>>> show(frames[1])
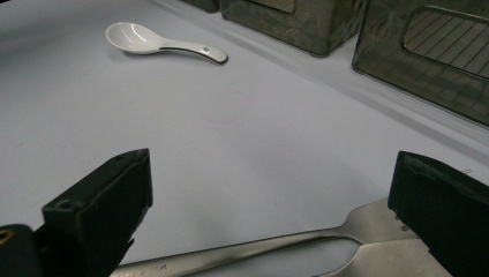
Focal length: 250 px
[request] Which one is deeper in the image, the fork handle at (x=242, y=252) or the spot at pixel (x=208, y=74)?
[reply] The spot at pixel (x=208, y=74).
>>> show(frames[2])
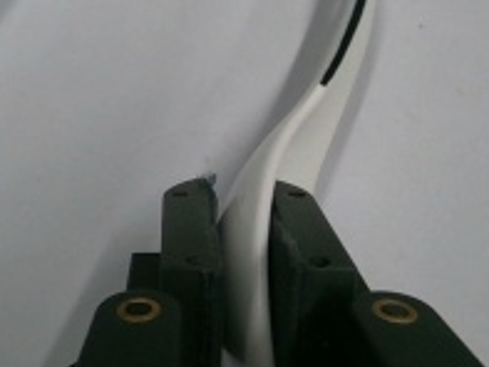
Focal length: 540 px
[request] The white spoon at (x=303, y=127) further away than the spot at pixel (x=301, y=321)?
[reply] Yes.
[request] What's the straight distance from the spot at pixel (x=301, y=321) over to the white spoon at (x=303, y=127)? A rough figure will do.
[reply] 6 centimetres.
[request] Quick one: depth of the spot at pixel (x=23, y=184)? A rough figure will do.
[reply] 12 centimetres.
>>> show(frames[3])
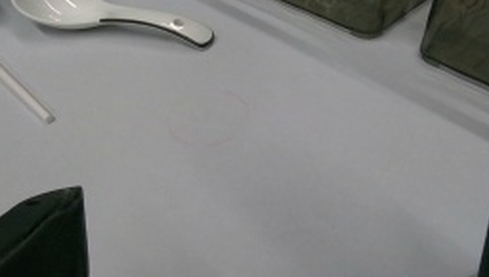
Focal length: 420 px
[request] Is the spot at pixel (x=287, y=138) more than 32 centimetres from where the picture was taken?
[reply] No.
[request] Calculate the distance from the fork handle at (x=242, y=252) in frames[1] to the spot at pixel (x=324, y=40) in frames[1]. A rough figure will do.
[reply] 18 centimetres.
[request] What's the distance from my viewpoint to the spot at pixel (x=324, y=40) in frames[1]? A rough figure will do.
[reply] 22 centimetres.
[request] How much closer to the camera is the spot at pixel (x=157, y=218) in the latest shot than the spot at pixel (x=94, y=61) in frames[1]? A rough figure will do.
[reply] 11 centimetres.
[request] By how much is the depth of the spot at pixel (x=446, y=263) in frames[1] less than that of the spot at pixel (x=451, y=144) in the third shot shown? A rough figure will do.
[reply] 11 centimetres.
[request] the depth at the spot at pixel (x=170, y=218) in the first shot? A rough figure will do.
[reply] 15 centimetres.
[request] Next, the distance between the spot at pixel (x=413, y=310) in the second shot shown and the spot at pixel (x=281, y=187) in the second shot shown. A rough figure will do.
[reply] 4 centimetres.
